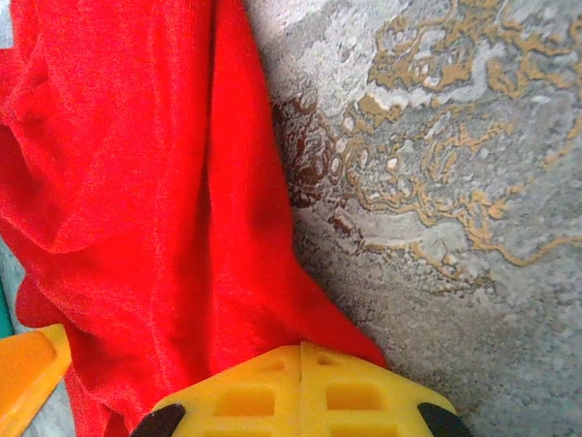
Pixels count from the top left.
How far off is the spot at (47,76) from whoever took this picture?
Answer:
18.7 cm
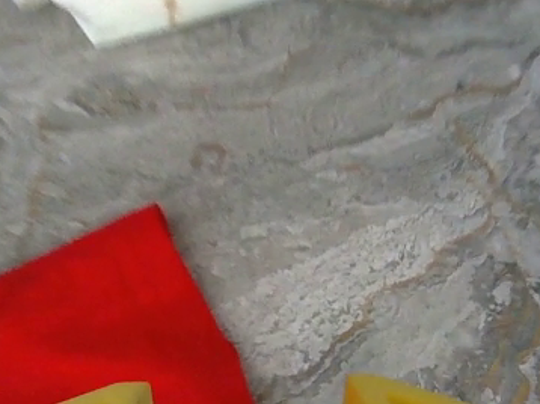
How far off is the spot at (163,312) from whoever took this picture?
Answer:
21.7 cm
